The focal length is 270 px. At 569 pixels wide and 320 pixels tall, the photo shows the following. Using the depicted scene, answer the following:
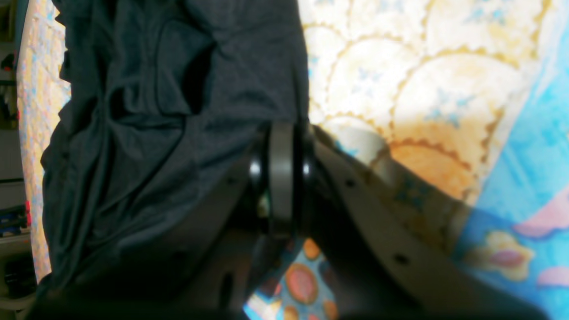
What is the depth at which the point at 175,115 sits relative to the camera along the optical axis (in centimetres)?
14.8

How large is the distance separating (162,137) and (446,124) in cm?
14.6

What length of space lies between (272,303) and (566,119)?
0.416 ft

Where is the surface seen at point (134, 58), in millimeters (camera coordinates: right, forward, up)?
(-92, 167, 63)

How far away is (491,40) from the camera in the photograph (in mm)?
70

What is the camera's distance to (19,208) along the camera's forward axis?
2.672ft

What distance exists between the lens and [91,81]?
23.0 cm

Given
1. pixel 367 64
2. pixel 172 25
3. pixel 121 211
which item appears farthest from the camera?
pixel 121 211

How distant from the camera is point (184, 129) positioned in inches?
5.88

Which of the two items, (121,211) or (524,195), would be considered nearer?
(524,195)

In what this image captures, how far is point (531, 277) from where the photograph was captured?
68 mm

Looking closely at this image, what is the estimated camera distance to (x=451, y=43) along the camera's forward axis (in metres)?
0.08

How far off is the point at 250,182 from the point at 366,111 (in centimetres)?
4.7

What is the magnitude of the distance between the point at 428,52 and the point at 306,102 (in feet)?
0.14

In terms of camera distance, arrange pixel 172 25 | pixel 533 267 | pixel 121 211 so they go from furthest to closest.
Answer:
pixel 121 211 → pixel 172 25 → pixel 533 267

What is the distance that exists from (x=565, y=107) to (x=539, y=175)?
0.02 m

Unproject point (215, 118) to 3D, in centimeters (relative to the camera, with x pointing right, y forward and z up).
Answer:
(-3.3, 13.1, 2.0)

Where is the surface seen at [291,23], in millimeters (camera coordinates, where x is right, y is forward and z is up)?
(3, 106, 54)

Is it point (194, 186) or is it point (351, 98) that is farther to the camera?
point (194, 186)

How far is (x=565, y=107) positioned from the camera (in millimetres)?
62

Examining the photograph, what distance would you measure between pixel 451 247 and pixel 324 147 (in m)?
0.05

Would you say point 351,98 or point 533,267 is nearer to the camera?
point 533,267

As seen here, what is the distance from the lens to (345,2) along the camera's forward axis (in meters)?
0.10
